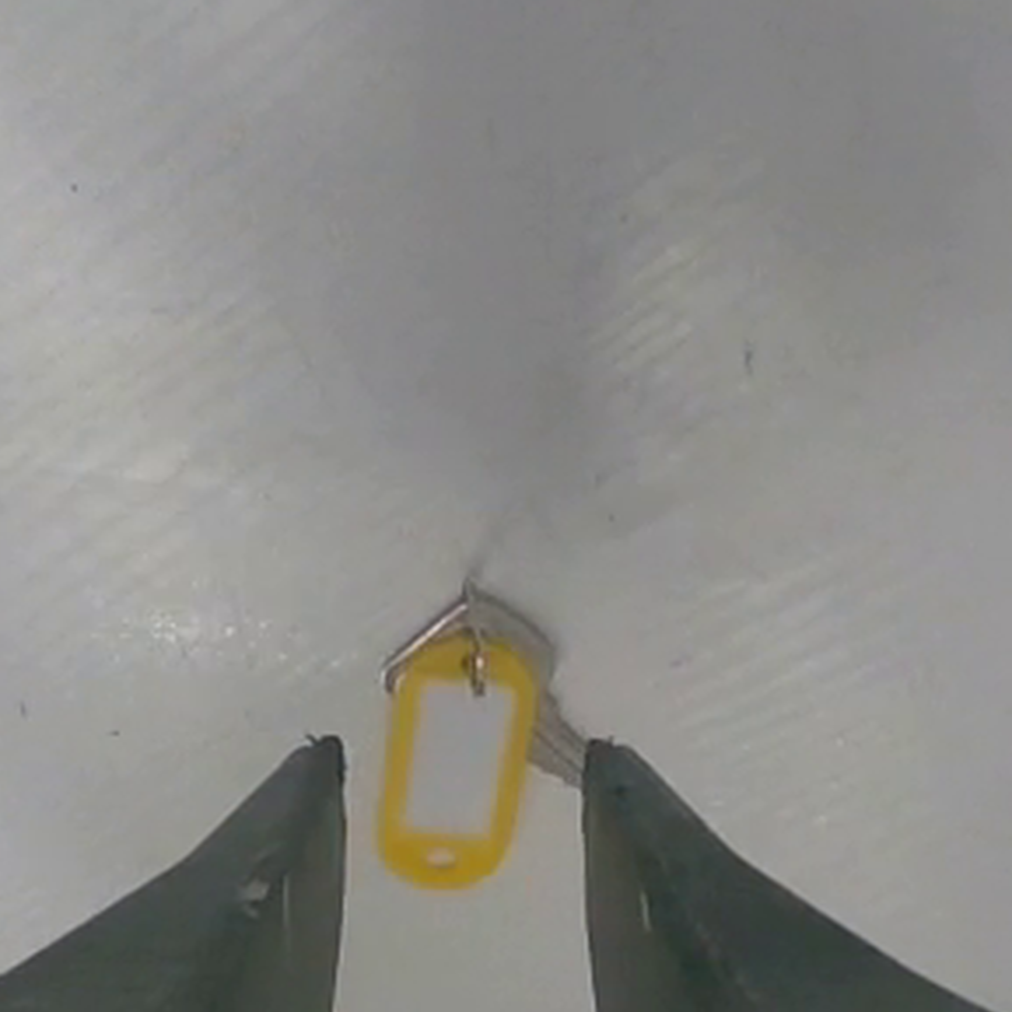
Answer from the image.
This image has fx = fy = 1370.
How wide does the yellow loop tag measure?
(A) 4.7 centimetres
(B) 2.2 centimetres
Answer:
(B) 2.2 centimetres
